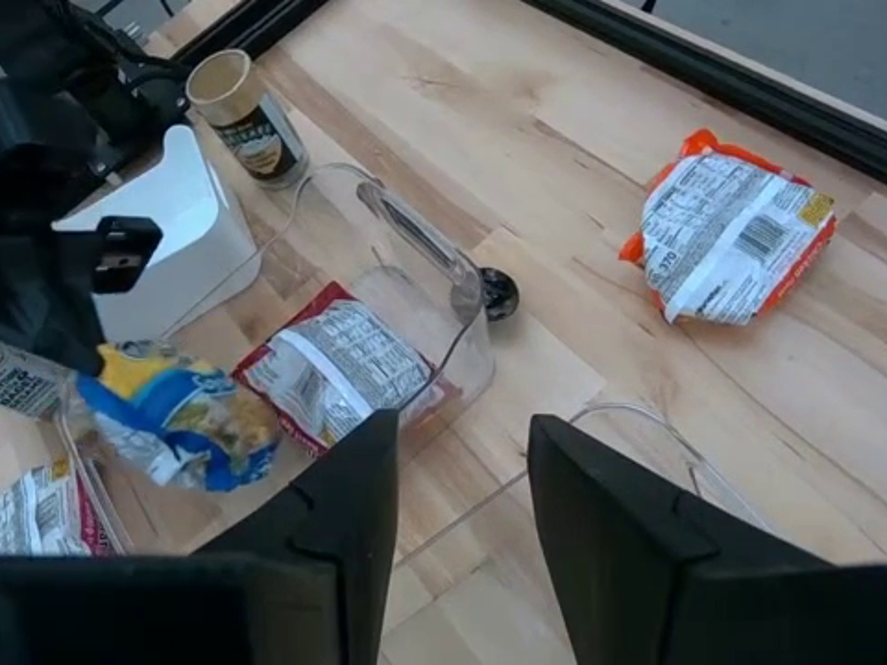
Operator: gripper has to go left to reach the red-and-white packet located at (339,362)?
Robot: Yes
Operator: Estimate how much forward motion is left before the fingertips draw even with the red-and-white packet located at (339,362). (in inches)
Robot: About 10.7 in
